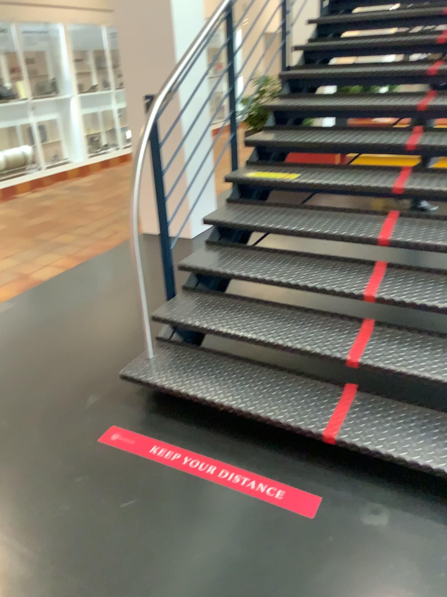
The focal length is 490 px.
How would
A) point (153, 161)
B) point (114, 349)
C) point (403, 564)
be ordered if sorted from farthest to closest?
point (114, 349), point (153, 161), point (403, 564)

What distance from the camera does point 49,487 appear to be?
192cm

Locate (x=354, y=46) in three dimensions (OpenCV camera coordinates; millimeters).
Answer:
(953, -1776, 3574)

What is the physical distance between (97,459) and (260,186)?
1748 mm

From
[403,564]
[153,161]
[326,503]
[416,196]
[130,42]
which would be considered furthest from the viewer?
[130,42]

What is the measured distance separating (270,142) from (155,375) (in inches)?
65.9

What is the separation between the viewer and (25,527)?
1.76 metres

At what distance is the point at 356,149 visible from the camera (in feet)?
9.72

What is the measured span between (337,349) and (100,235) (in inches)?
126

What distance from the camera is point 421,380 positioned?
206 cm

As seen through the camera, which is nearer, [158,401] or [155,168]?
[155,168]

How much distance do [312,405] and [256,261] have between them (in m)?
0.86

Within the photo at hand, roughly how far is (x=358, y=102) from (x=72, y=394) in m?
2.45

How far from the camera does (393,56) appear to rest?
3342 millimetres

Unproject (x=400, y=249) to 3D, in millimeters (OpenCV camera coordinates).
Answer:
(867, -206, 2402)

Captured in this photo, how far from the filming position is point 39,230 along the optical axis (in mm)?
4777

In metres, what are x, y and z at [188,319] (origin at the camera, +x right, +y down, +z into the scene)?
(-0.16, 0.13, 2.35)

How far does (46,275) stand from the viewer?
12.6 ft

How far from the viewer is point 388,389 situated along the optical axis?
83.3 inches

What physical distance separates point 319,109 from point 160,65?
1766 millimetres

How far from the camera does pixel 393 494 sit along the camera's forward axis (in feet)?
5.92

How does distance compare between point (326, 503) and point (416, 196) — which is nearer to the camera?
point (326, 503)

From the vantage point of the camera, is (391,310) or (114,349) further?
(114,349)
